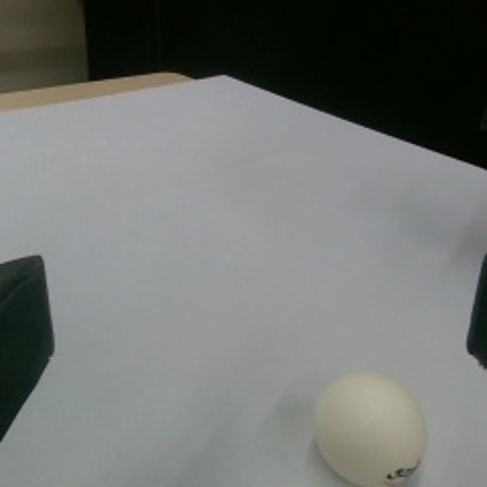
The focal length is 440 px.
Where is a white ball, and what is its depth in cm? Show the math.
Position in the image: (372, 429)
Edges: (317, 430), (425, 430)
Size in the image = 425 - 317 = 108 px
Real size ~ 3.7 cm
Distance from the camera = focal length * real size / size in the image = 440 * 3.7 / 108 = 15.1 cm
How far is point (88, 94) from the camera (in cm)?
53.0
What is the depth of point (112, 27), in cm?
131.1
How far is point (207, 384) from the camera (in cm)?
19.6
